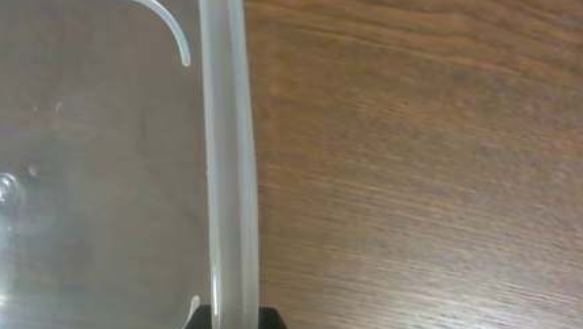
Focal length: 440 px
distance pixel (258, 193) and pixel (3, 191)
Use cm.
10.7 centimeters.
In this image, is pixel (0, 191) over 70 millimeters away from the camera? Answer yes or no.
Yes.
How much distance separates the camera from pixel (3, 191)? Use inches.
6.7 inches.
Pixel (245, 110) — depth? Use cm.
17.5 centimeters.
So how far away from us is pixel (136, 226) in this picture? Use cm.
17.7 centimeters.
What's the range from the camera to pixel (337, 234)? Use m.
0.186 meters.
